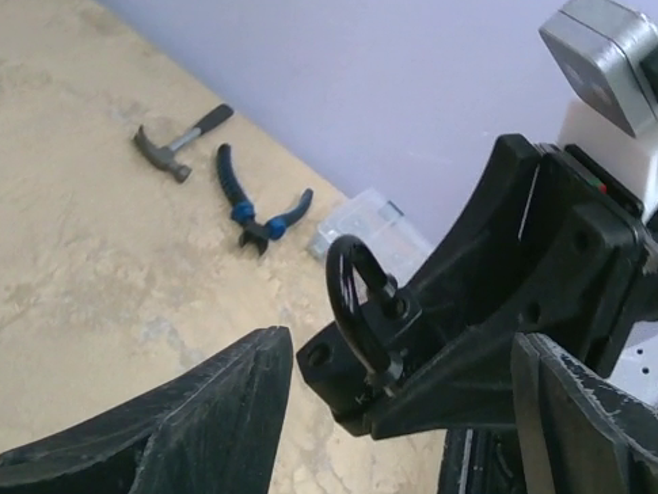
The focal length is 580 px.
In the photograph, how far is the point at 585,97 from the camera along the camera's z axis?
21.2cm

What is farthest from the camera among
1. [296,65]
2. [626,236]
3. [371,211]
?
[296,65]

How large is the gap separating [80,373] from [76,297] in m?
0.06

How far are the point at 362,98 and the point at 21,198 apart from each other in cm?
40.7

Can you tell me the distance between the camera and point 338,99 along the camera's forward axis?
760 millimetres

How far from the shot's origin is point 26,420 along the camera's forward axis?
0.39 metres

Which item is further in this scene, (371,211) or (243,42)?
(243,42)

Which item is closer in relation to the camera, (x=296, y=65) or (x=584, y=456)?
(x=584, y=456)

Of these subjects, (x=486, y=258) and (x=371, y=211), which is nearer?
(x=486, y=258)

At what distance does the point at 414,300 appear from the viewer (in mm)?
227

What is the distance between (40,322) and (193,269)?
0.445 feet

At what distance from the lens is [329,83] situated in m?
0.76

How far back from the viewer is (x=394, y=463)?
519 millimetres

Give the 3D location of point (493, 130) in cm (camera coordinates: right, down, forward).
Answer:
(20.6, -14.6, 71.1)

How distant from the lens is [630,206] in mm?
197

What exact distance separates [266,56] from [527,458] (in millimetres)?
718

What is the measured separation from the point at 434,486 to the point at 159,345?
0.27m

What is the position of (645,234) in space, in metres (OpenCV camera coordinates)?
(0.107, -0.004, 0.182)

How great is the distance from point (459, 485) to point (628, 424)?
1.659 feet

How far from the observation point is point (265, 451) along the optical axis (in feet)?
0.41

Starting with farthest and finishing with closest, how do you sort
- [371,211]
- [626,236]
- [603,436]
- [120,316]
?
[371,211] → [120,316] → [626,236] → [603,436]

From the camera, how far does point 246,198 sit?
620 millimetres

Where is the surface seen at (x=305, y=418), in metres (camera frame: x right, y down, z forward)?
(-0.018, 0.144, 0.500)
